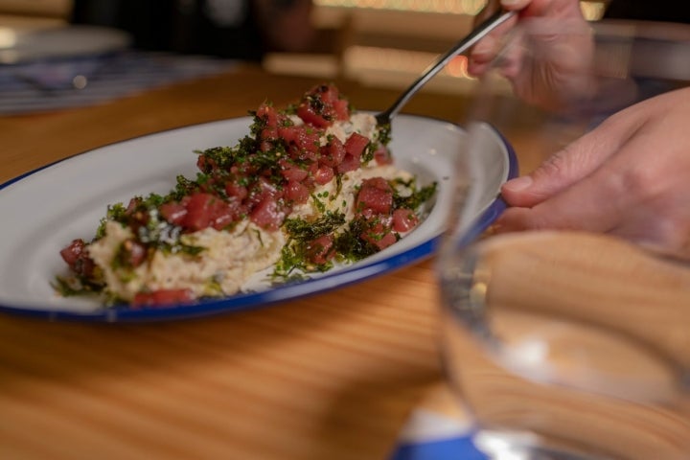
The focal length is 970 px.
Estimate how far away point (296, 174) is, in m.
0.464
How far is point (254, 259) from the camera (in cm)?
44.1
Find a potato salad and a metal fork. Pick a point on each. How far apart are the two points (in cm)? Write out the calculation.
Potato salad: pixel (255, 211), depth ≈ 44.4 cm
Metal fork: pixel (443, 61), depth ≈ 56.7 cm
Offset in the image plane ≈ 13.4 cm
Depth offset = 56.7 - 44.4 = 12.3 cm
Straight-line distance = sqrt(offset in the image plane^2 + depth offset^2) = sqrt(13.4^2 + 12.3^2) = 18.2 cm
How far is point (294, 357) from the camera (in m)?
0.376
